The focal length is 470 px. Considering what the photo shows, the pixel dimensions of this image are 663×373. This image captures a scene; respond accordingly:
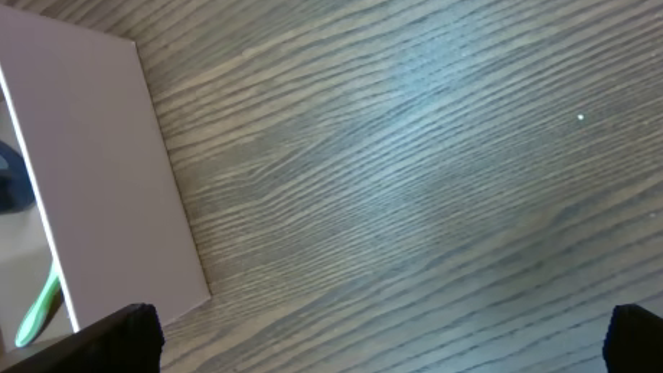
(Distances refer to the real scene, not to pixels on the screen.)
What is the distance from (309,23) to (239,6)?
1.95 inches

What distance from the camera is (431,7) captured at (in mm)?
267

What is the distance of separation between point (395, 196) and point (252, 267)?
0.354ft

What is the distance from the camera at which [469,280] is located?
0.276 meters

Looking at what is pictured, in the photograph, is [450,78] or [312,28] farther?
[312,28]

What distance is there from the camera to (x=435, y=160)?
0.902ft

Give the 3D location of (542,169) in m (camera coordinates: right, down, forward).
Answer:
(0.121, -0.010, 0.256)

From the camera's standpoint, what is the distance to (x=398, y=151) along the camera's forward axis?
28.2 cm

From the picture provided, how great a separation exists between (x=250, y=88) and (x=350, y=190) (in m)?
0.094

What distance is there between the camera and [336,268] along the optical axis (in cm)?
30.1

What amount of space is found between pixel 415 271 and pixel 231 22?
19.9cm

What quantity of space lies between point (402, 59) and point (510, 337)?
177 millimetres

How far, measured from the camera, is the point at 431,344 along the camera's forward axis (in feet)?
0.941

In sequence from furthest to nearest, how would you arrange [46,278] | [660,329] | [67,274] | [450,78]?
1. [46,278]
2. [450,78]
3. [67,274]
4. [660,329]

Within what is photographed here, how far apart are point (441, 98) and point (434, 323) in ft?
0.447

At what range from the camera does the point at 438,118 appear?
0.272m

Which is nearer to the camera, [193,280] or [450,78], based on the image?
[450,78]

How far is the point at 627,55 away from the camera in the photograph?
23.7 centimetres

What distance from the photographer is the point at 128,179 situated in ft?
0.953

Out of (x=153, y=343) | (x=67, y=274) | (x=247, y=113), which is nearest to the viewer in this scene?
(x=153, y=343)

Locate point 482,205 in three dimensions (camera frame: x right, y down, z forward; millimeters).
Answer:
(89, 11, 269)

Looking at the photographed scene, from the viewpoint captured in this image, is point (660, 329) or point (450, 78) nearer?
point (660, 329)

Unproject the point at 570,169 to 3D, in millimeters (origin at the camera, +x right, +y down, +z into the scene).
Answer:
(135, -10, 252)
